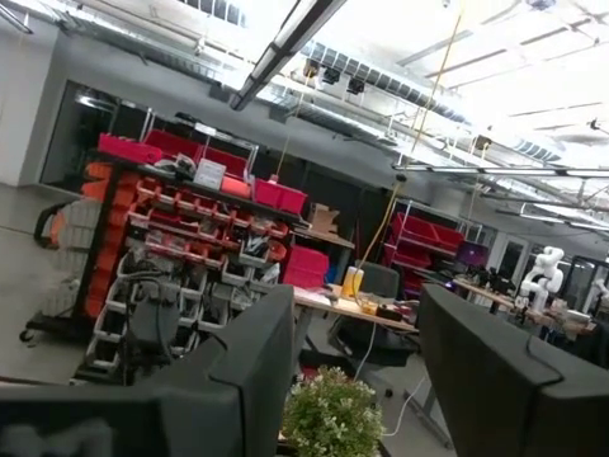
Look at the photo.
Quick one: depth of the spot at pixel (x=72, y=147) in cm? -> About 510 centimeters.
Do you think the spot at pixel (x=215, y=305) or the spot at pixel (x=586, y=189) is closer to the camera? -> The spot at pixel (x=215, y=305).
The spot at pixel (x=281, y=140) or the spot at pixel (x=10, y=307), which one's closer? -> The spot at pixel (x=10, y=307).
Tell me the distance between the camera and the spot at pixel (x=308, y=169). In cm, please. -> About 486 centimeters.
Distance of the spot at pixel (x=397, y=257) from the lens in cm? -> About 483 centimeters.
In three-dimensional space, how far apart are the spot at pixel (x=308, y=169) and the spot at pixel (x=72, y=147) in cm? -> About 294 centimeters.
